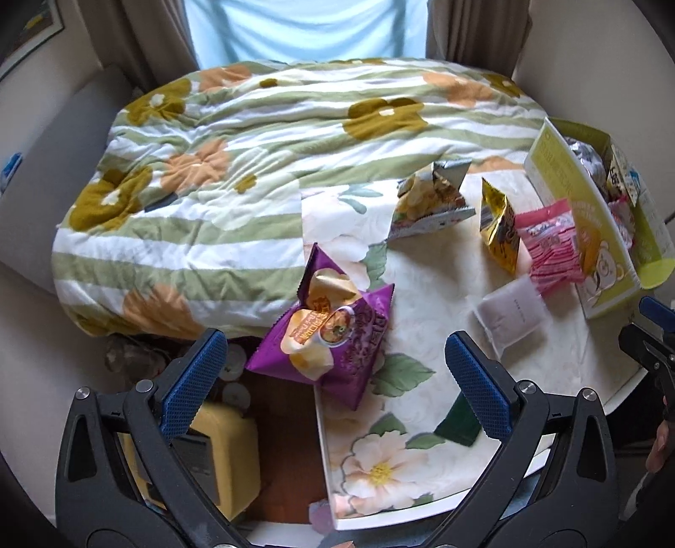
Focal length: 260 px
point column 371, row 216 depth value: 14 inches
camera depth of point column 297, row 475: 27 inches
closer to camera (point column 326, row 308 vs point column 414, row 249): point column 326, row 308
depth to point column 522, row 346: 10 inches
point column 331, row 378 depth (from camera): 8 inches
